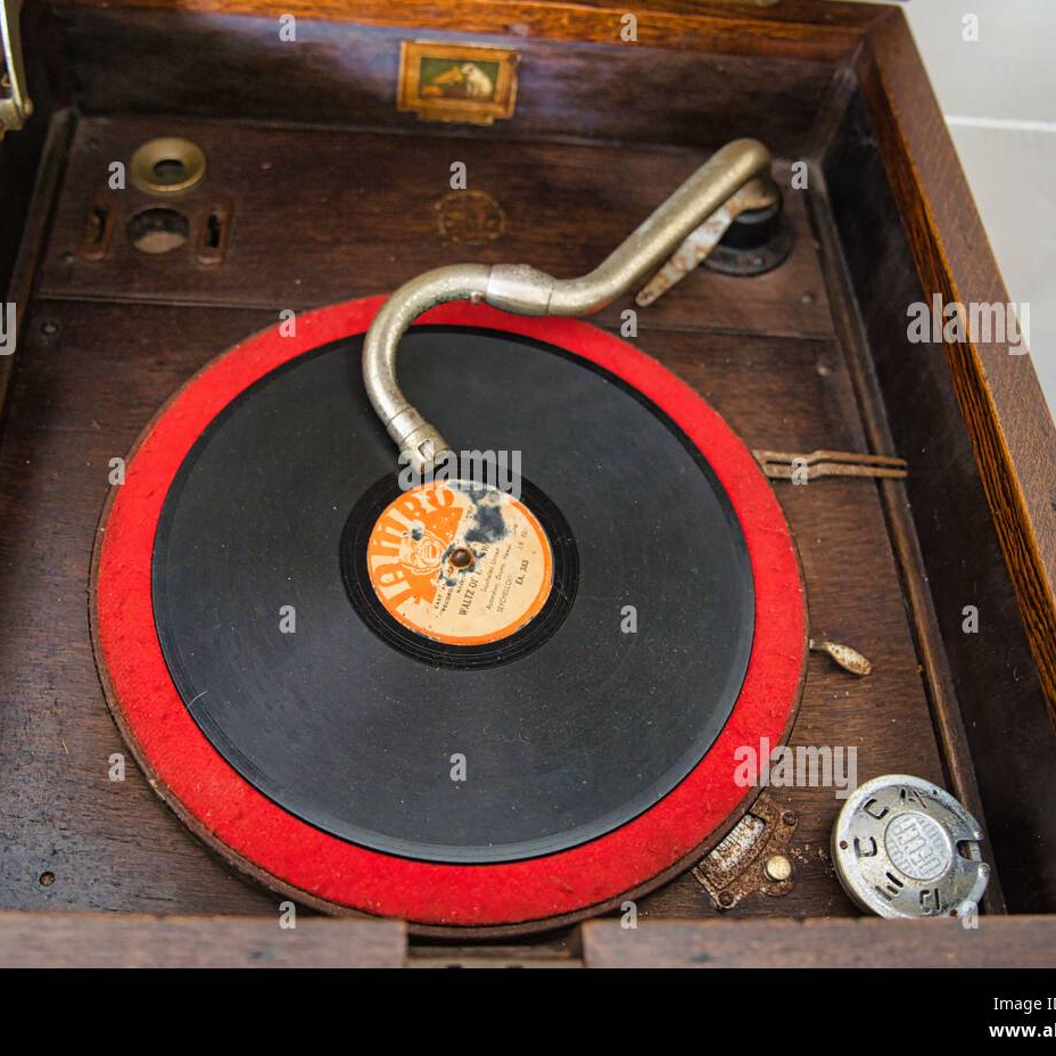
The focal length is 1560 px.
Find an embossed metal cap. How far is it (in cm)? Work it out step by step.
Position in the image: (908, 849)
Opposite edges: (842, 808), (982, 897)
Span in the image = sqrt((982 - 842)^2 + (897 - 808)^2) = 166 px
Actual span: about 6.5 cm
Depth = focal length * actual span / span in the image = 1560 * 6.5 / 166 = 61.1 cm
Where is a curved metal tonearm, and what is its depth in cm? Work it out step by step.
Position in the image: (543, 287)
Opposite edges: (369, 388), (768, 159)
Span in the image = sqrt((768 - 369)^2 + (388 - 159)^2) = 460 px
Actual span: about 20.8 cm
Depth = focal length * actual span / span in the image = 1560 * 20.8 / 460 = 70.5 cm
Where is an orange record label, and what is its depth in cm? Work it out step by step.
Position in the image: (460, 562)
Opposite edges: (369, 541), (550, 585)
Span in the image = sqrt((550 - 369)^2 + (585 - 541)^2) = 186 px
Actual span: about 8.0 cm
Depth = focal length * actual span / span in the image = 1560 * 8.0 / 186 = 67.1 cm
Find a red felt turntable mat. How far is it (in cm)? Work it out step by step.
Position in the image: (364, 866)
Opposite edges: (98, 629), (795, 706)
Span in the image = sqrt((795 - 98)^2 + (706 - 629)^2) = 701 px
Actual span: about 28.1 cm
Depth = focal length * actual span / span in the image = 1560 * 28.1 / 701 = 62.5 cm
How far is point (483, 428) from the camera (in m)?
0.702
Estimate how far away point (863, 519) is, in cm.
71.6
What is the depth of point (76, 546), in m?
0.672
